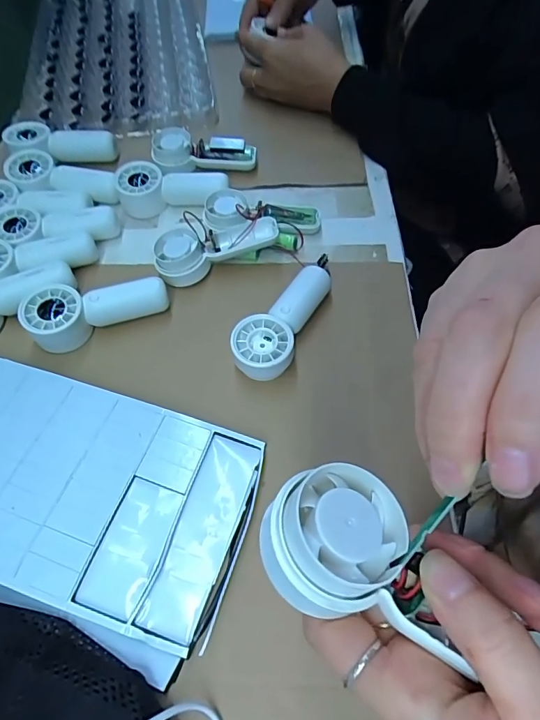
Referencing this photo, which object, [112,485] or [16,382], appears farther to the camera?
[16,382]

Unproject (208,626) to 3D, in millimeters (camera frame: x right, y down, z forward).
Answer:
(-35, 153, 244)

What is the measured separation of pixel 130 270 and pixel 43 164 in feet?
0.491

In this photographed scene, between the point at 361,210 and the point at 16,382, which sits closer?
the point at 16,382

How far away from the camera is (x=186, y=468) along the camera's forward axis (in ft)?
0.925

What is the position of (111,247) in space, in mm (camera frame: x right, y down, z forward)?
(-155, -110, 416)

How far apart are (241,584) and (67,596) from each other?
101 mm

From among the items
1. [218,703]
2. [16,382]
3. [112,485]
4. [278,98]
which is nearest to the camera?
[218,703]

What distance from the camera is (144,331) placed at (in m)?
0.361

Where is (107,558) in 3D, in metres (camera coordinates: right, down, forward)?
(-0.098, 0.119, 0.255)

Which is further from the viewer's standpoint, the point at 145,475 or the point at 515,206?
the point at 515,206

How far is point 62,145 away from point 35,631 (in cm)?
44.8

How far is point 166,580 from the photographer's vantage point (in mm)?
254

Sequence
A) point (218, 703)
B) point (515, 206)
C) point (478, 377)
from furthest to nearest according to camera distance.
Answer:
point (515, 206), point (218, 703), point (478, 377)

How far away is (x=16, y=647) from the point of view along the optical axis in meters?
0.225

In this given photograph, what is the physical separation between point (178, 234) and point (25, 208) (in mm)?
152

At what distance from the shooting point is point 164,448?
0.288 meters

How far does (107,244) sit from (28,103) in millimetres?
264

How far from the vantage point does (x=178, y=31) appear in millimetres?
602

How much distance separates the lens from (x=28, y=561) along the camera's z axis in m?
0.251

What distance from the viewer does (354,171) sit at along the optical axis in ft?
1.476

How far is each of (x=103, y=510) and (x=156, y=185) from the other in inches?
11.92

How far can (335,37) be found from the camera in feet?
2.128
